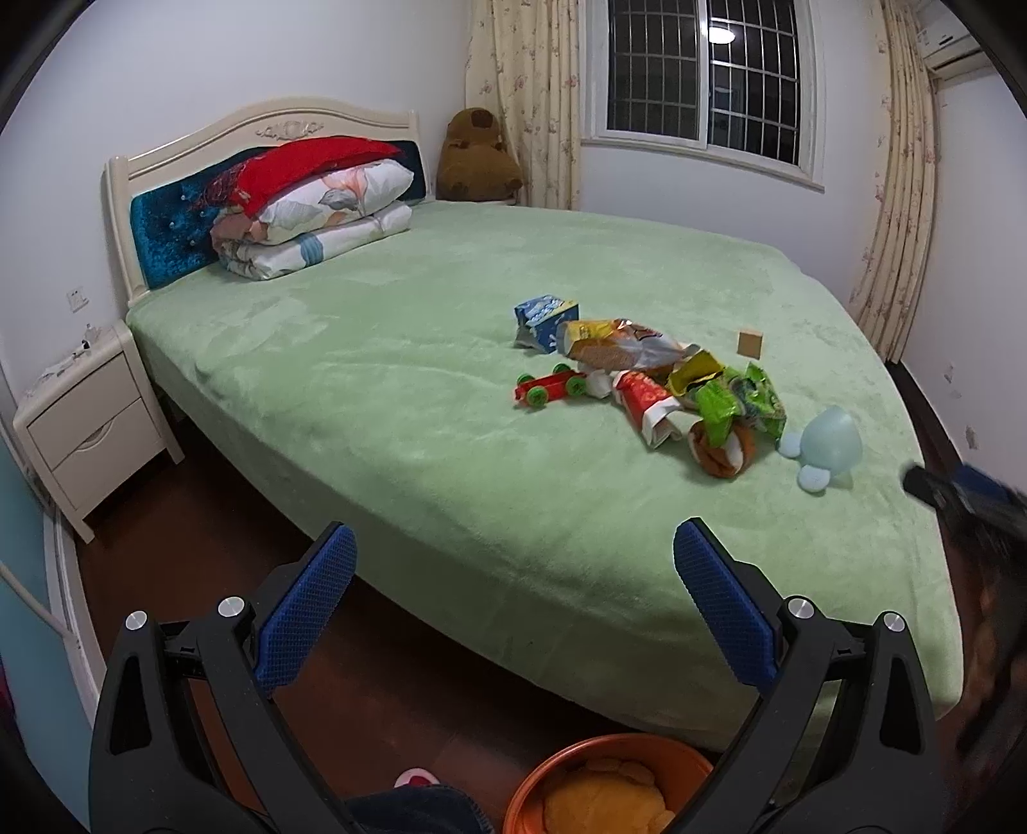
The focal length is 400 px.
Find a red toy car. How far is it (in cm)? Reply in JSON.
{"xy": [549, 389], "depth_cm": 37.5}
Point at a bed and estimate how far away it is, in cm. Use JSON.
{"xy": [386, 385], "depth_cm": 41.3}
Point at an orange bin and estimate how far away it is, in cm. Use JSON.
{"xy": [610, 751], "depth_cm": 32.6}
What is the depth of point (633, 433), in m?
0.339
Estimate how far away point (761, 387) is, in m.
0.293
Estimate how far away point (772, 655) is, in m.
0.063
